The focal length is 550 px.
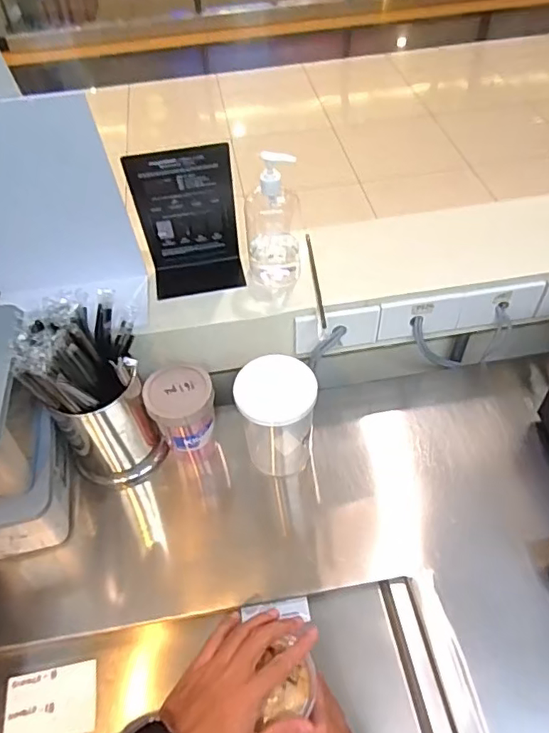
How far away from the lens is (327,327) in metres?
0.740

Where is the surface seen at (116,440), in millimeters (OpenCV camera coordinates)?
(-209, 98, 724)

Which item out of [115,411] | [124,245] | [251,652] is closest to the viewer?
[251,652]

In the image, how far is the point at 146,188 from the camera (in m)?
0.658

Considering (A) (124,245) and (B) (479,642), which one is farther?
(A) (124,245)

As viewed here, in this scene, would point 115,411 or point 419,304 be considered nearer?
point 115,411

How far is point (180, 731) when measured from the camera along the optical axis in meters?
0.466

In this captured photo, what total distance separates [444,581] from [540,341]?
47.2cm

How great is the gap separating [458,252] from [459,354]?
0.174 metres

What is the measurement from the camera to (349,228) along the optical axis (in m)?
0.872

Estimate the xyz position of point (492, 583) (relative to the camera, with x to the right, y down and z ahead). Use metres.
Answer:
(0.260, 0.259, 0.653)

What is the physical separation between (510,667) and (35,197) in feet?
2.795

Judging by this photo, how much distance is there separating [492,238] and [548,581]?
0.470 m

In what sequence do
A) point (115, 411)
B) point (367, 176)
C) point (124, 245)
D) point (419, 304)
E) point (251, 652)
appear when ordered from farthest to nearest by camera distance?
point (367, 176) → point (124, 245) → point (419, 304) → point (115, 411) → point (251, 652)

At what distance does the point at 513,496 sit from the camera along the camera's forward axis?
73.3 centimetres

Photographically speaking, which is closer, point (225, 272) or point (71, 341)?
point (71, 341)

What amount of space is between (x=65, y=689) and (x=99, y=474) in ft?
0.887

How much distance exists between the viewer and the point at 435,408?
2.678 ft

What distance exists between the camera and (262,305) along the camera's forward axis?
0.751 meters

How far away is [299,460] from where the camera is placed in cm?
77.0

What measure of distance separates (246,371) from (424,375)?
336 mm

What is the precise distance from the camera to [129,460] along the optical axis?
0.769 meters

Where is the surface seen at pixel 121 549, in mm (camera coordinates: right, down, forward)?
(-248, 297, 887)
